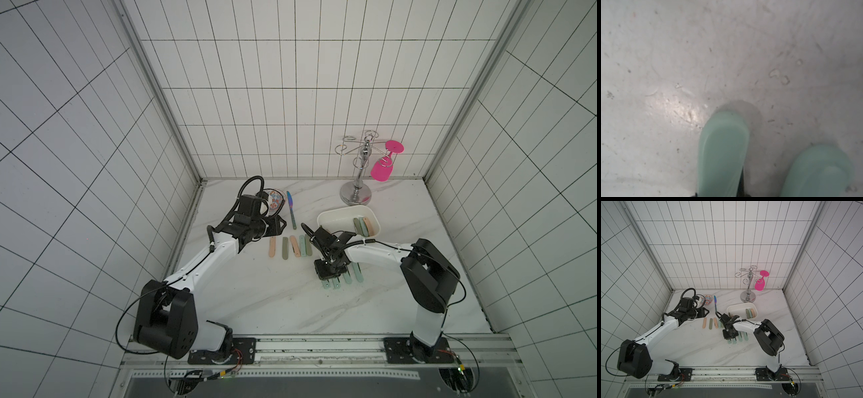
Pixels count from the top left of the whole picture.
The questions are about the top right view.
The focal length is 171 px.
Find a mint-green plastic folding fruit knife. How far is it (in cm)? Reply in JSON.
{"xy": [721, 162], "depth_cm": 7.7}
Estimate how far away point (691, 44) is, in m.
0.072
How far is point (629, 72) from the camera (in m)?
0.082
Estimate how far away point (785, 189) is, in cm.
8.5
